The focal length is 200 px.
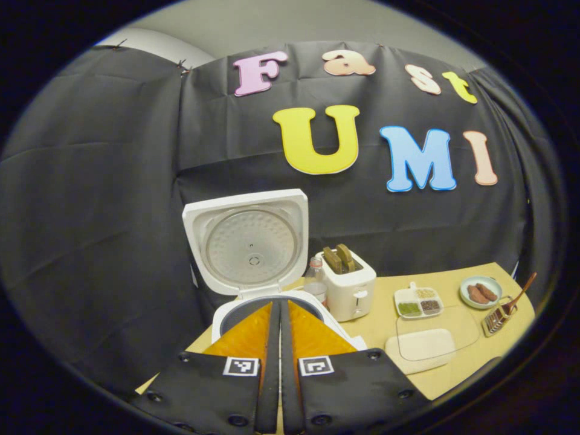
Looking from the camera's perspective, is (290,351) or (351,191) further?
(351,191)

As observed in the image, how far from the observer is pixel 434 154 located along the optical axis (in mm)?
606

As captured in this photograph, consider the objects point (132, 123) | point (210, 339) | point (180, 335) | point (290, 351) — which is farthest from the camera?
point (180, 335)

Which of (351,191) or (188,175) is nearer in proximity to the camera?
(351,191)

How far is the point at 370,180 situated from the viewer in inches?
27.83

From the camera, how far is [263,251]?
427 millimetres

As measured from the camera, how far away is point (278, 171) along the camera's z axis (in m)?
0.78

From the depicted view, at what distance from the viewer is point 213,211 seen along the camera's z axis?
0.36 metres

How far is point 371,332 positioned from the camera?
418 millimetres

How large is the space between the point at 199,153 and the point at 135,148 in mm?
336

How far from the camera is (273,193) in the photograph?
39.5 centimetres

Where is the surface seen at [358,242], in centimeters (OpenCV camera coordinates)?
(28.8, 11.8, 76.4)

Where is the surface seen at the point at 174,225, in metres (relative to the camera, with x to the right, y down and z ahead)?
(-0.568, 0.041, 0.827)

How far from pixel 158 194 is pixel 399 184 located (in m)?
1.06

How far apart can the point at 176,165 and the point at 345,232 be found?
92.7 cm

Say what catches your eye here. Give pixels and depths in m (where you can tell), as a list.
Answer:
- rice cooker [260, 298]: 0.429 m
- wooden spoon [530, 283]

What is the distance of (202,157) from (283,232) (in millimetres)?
700

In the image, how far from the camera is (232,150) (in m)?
0.80
